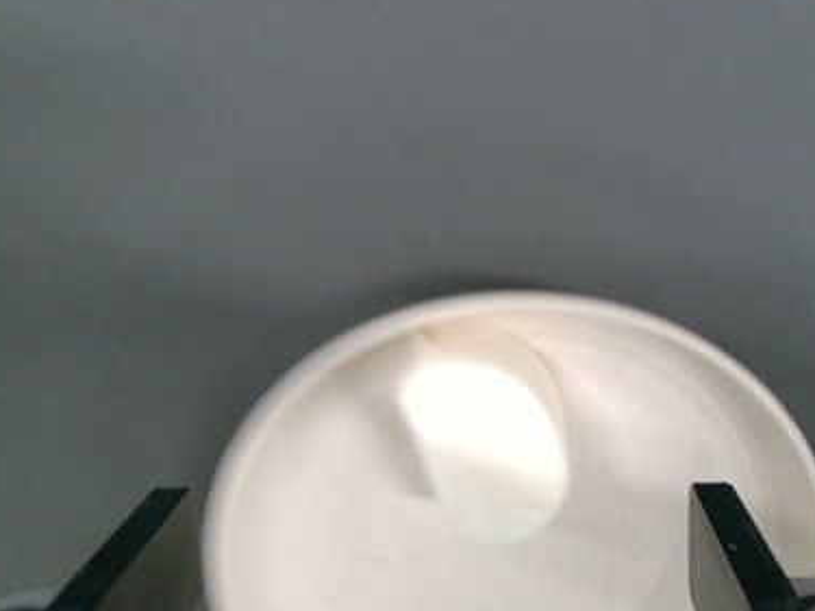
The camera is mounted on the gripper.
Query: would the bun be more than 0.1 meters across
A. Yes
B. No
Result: B
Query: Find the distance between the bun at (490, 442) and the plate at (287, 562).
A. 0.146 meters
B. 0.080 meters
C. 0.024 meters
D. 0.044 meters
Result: B
